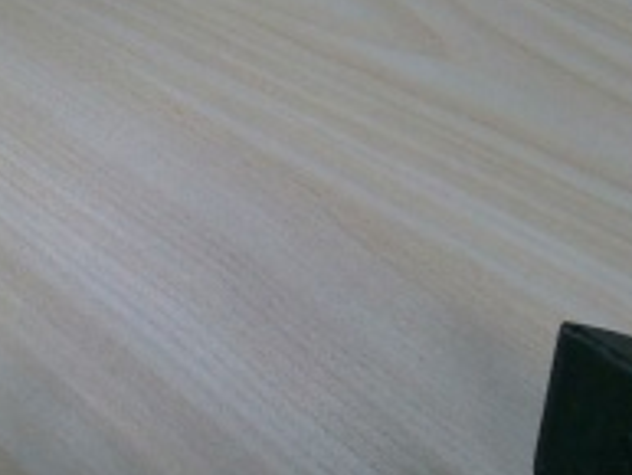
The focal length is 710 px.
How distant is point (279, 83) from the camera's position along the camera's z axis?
6.58 inches

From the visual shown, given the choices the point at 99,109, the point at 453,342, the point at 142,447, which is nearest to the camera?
the point at 142,447

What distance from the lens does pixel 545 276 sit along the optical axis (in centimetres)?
14.5

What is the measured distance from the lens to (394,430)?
123 millimetres

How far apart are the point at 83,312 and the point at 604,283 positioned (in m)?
0.10

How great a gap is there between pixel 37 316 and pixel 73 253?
0.01 m

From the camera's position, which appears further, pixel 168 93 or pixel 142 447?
pixel 168 93

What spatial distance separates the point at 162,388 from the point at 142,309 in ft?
0.05

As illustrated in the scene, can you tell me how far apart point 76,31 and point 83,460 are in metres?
0.11

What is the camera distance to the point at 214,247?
13.9 centimetres

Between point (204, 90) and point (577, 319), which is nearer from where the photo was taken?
point (577, 319)

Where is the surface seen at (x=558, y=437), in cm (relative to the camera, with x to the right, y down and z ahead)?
(2.9, 2.5, 9.2)

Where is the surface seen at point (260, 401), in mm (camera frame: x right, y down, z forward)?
(-10, 28, 122)

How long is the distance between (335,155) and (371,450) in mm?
64

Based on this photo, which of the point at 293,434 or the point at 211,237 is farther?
the point at 211,237

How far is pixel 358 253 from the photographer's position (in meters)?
0.14

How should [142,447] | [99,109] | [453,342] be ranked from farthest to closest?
[99,109]
[453,342]
[142,447]

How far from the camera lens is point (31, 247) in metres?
0.13

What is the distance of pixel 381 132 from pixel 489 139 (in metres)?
0.02

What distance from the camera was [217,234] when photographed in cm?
14.1

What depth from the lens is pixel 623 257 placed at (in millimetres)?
150

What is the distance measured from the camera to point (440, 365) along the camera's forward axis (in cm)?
13.1

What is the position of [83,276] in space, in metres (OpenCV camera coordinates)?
(-0.045, 0.007, 0.132)
